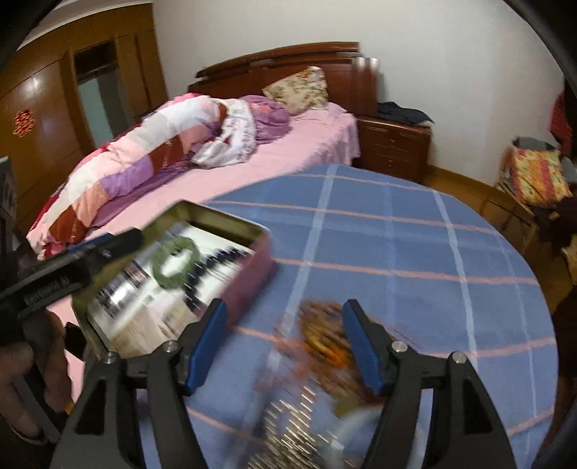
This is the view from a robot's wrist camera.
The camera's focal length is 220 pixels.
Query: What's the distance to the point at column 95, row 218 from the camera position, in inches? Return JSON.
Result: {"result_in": 25.1}
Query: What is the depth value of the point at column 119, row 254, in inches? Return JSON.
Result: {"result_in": 5.0}
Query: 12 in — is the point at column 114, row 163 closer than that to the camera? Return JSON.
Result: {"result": false}
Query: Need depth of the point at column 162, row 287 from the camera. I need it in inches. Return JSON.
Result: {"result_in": 8.7}
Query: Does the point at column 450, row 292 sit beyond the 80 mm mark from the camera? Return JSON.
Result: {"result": true}
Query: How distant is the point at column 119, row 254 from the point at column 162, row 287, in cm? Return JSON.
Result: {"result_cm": 10.4}
